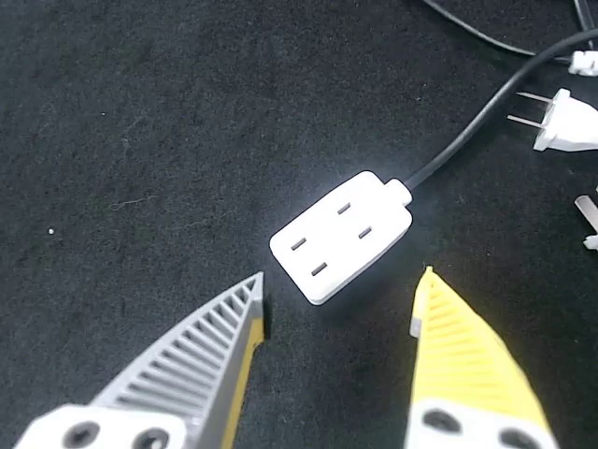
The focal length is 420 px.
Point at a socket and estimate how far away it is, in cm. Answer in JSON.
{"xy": [341, 236], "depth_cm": 15.6}
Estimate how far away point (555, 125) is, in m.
0.164
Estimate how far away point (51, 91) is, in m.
0.205
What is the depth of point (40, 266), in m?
0.183
